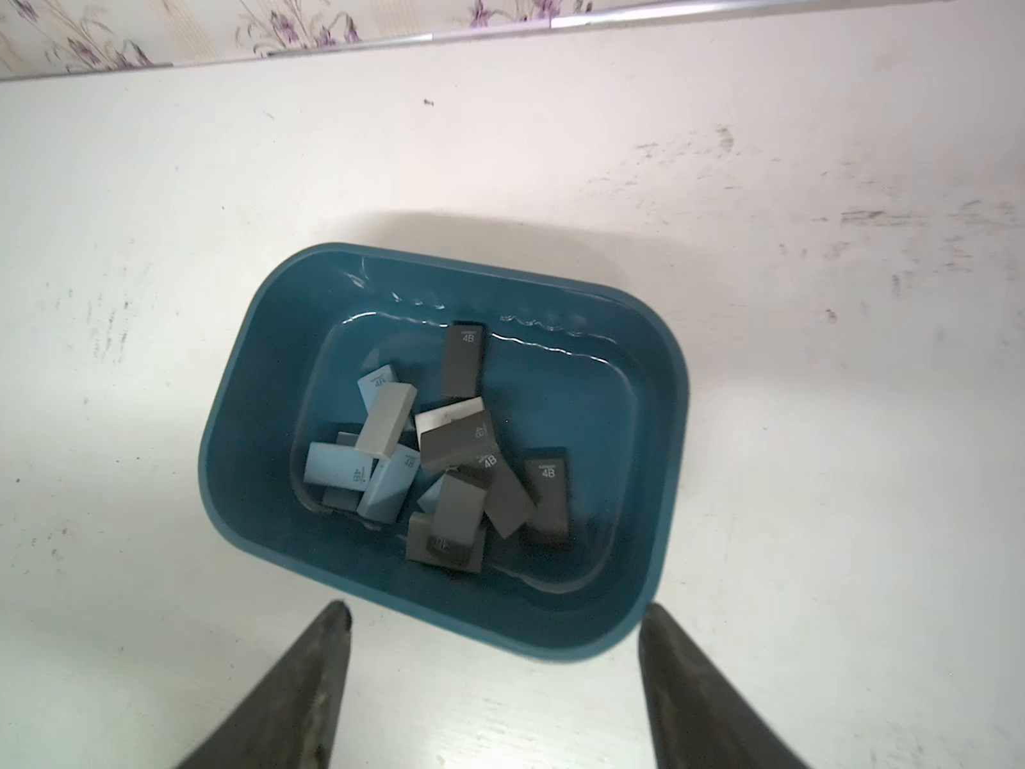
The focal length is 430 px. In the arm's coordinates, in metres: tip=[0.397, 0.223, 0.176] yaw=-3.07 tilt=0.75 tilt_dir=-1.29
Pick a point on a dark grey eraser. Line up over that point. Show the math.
Dark grey eraser: pixel (548, 530)
Going straight down, the gripper lands at: (541, 554)
Offset right in the picture ≈ 0.005 m
Offset up in the picture ≈ 0.013 m
Picture right, in the arm's axes = (cos(yaw), sin(yaw)) = (cos(-3.07), sin(-3.07)) = (-0.997, -0.072)
Picture up, in the arm's axes = (-sin(yaw), cos(yaw)) = (0.072, -0.997)
Move = offset right × picture right + offset up × picture up = 0.005 × (-0.997, -0.072) + 0.013 × (0.072, -0.997) = (-0.004, -0.013) m
Goal = tip + move = (0.397, 0.223) + (-0.004, -0.013) = (0.393, 0.210) m
Distance to move = √((-0.004)² + (-0.013)²) = 0.014 m
Lined up to begin with (within 0.02 m)? 0.014 < 0.02, so yes
